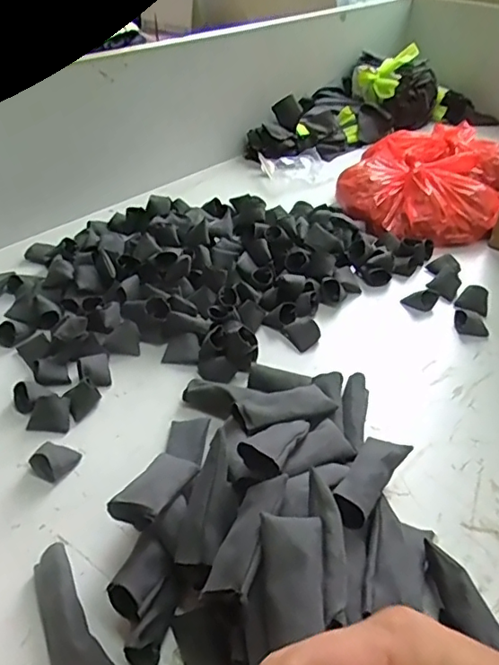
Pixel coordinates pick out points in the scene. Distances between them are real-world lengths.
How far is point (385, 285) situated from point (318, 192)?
298 millimetres

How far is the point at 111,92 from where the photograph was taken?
1104 millimetres

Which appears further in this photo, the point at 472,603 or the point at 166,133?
the point at 166,133

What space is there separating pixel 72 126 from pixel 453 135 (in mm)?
770

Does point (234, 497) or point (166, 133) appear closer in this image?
point (234, 497)

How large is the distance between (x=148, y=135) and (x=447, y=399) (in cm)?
84.9

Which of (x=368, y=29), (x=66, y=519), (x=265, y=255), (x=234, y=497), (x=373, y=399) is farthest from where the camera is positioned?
(x=368, y=29)

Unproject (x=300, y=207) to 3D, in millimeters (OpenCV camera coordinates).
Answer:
(87, -213, 927)

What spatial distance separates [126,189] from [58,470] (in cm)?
78.4

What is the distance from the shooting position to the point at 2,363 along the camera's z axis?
2.170 ft

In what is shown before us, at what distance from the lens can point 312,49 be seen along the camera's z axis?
3.843 ft

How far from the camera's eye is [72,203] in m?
1.143

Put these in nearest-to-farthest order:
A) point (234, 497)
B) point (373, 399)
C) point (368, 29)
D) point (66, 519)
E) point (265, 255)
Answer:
point (234, 497)
point (66, 519)
point (373, 399)
point (265, 255)
point (368, 29)

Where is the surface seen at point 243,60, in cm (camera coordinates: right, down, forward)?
(-1.2, -56.1, 110.9)

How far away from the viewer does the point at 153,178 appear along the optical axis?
3.892 feet

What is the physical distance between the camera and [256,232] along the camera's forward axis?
807 mm

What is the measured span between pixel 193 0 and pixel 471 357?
1689mm

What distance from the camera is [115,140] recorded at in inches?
44.83

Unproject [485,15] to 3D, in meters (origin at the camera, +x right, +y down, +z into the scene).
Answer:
(0.499, -0.668, 1.125)

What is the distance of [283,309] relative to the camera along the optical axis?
2.354 ft

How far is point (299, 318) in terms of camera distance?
720 millimetres

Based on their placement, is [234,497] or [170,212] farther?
[170,212]

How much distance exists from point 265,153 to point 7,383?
2.207ft
